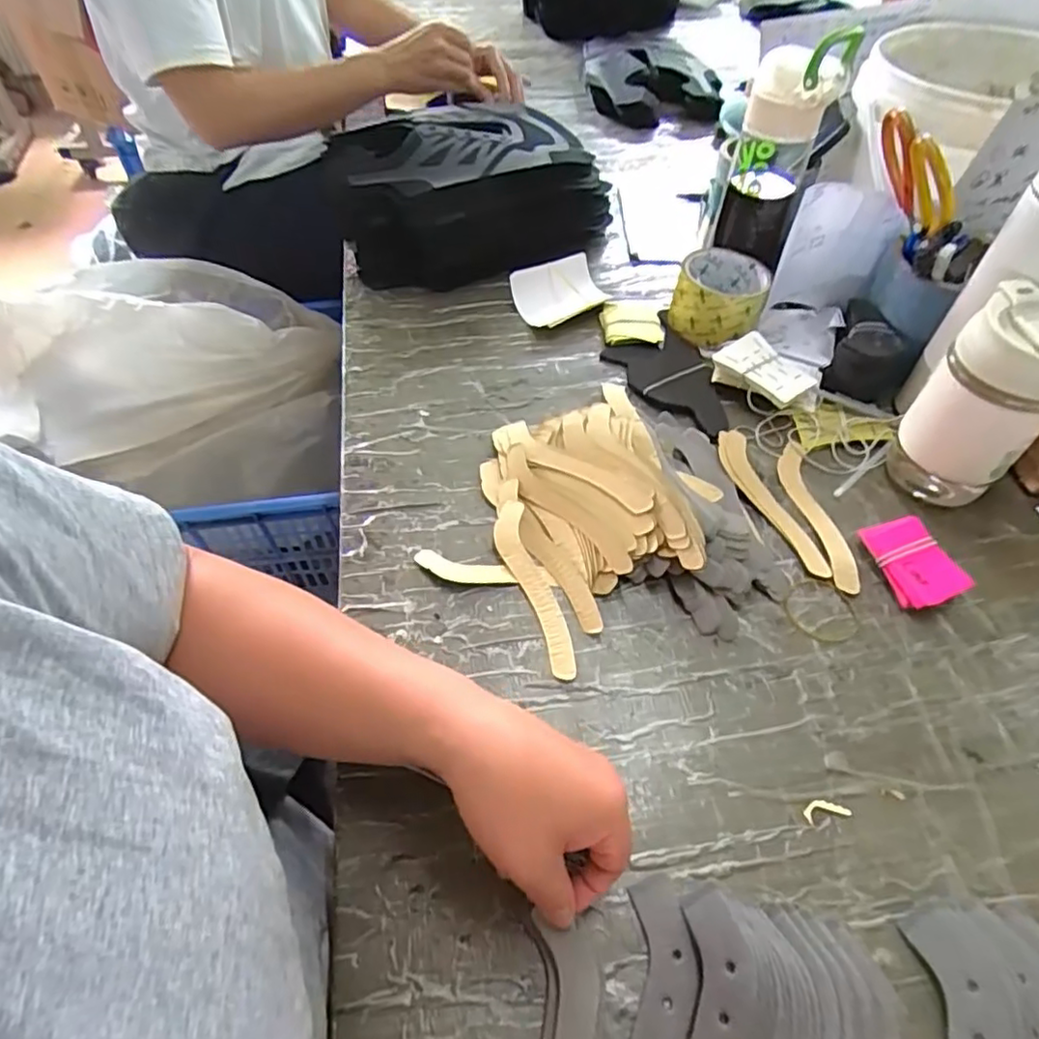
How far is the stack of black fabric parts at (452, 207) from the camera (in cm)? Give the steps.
Opposite edges: (331, 193), (608, 193)
Physical size ~ 32.2 cm
Size in the image = 608 - 331 = 277 px
Focal length ~ 640 px
Distance from the camera = focal length * physical size / size in the image = 640 * 32.2 / 277 = 74.4 cm
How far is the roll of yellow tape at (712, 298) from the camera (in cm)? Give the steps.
Opposite edges: (732, 250), (703, 349)
Physical size ~ 10.4 cm
Size in the image = sqrt((732 - 703)**2 + (349 - 250)**2) = 103 px
Distance from the camera = focal length * physical size / size in the image = 640 * 10.4 / 103 = 64.6 cm
